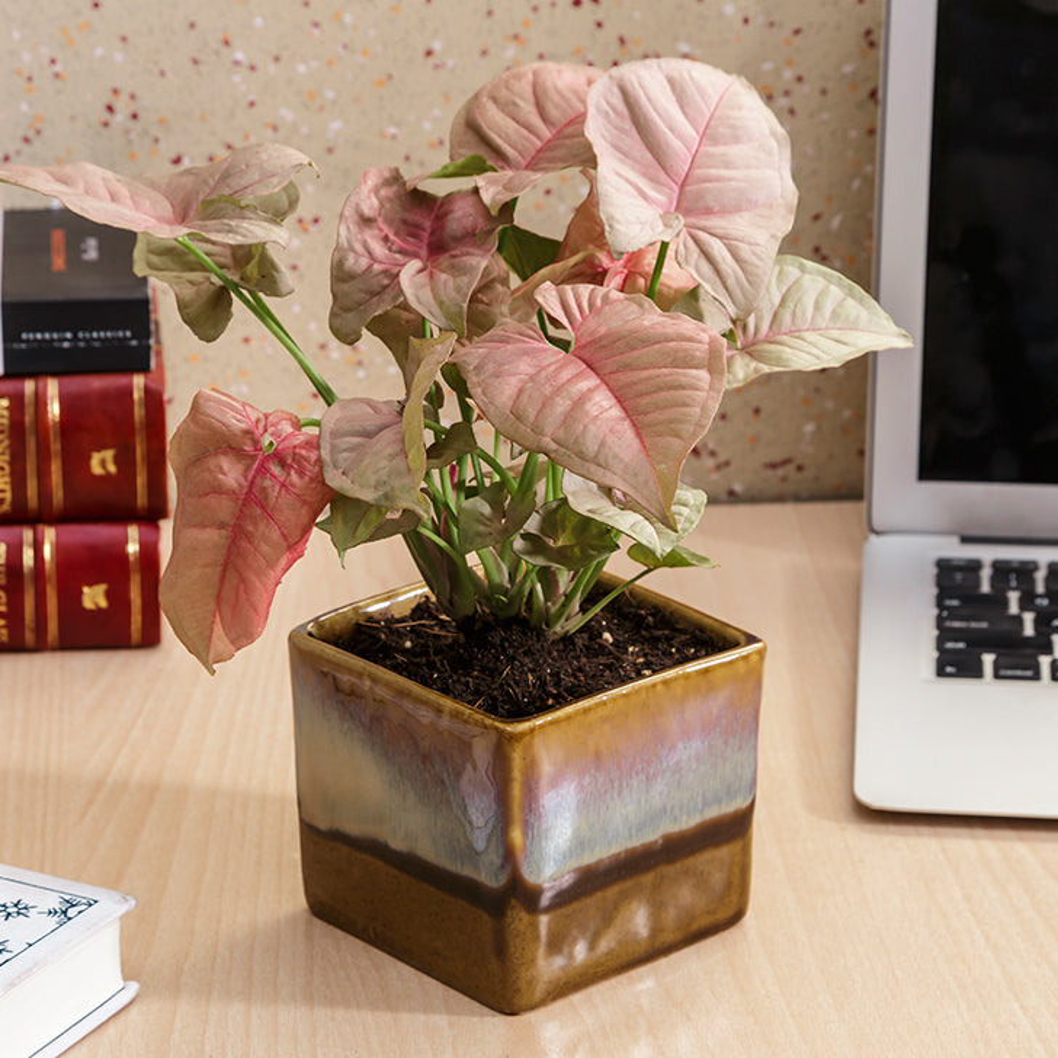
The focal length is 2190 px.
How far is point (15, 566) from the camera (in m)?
0.935
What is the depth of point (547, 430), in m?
0.576
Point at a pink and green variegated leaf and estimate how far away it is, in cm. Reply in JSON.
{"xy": [237, 519], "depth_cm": 63.1}
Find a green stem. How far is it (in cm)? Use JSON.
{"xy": [263, 317], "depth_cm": 67.7}
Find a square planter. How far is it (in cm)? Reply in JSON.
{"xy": [525, 813], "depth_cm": 65.7}
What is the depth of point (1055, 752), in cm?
81.1
